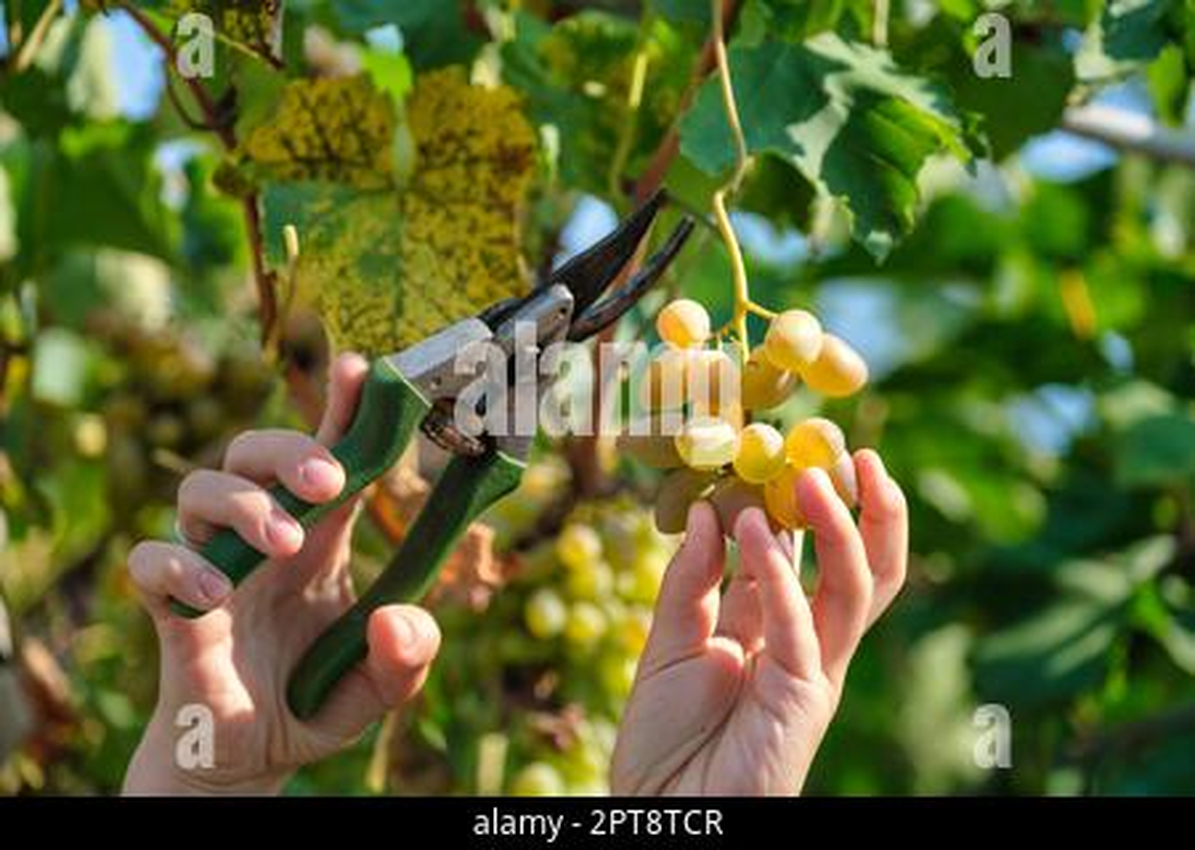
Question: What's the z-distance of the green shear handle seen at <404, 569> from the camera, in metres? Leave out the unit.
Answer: 1.029

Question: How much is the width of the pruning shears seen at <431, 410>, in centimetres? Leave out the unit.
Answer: 5.8

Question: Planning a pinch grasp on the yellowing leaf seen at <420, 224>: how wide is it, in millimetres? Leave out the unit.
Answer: 104

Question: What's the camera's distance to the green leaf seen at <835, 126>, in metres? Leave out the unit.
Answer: 1.076

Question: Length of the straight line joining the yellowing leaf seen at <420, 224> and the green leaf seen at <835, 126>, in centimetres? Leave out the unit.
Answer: 15.4

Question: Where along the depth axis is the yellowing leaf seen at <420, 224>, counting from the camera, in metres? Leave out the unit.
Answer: 1.128

